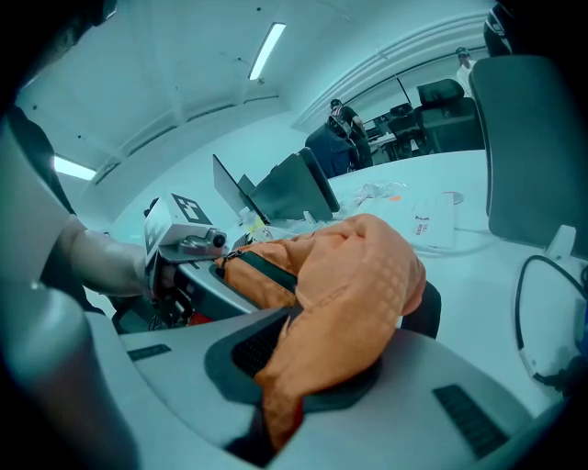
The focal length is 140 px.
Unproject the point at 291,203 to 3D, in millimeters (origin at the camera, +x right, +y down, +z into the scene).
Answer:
(-16, -146, 576)

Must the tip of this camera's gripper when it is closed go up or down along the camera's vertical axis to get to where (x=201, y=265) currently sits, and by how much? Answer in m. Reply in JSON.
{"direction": "up", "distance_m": 0.023}

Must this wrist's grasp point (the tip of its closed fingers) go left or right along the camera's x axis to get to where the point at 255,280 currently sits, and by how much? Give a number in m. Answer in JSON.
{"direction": "left", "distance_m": 0.031}

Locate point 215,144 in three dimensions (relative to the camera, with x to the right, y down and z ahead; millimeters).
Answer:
(-1643, -1917, 2300)

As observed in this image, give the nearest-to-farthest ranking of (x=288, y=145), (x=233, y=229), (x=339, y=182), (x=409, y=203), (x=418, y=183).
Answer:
1. (x=409, y=203)
2. (x=418, y=183)
3. (x=339, y=182)
4. (x=233, y=229)
5. (x=288, y=145)

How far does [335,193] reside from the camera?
68.0cm

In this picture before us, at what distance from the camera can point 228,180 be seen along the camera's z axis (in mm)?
553

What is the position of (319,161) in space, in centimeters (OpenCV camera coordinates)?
(20.8, -67.5, 111.9)

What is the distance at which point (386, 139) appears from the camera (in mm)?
1777

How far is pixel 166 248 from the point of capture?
0.362 feet

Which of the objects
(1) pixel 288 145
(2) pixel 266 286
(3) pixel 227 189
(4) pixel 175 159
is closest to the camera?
(2) pixel 266 286

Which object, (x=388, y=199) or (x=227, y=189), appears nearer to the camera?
(x=388, y=199)

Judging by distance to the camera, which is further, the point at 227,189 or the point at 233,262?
the point at 227,189

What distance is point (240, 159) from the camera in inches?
99.55

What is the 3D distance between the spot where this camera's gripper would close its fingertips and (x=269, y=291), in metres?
0.022

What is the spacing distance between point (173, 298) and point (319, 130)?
1.320m

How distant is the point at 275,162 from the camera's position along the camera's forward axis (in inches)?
111.11

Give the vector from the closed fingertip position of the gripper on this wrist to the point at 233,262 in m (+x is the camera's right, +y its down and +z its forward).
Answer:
(-0.058, -0.026, 0.032)

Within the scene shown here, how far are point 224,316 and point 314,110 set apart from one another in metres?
3.754

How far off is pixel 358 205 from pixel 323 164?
2.811 feet

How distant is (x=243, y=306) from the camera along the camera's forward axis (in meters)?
0.104

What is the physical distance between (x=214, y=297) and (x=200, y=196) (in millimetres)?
2921

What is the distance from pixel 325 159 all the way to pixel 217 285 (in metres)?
1.212

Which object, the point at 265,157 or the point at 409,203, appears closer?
the point at 409,203

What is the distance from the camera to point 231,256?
0.150 metres

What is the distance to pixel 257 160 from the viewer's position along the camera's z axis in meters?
2.670

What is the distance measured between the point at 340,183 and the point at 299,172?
510mm
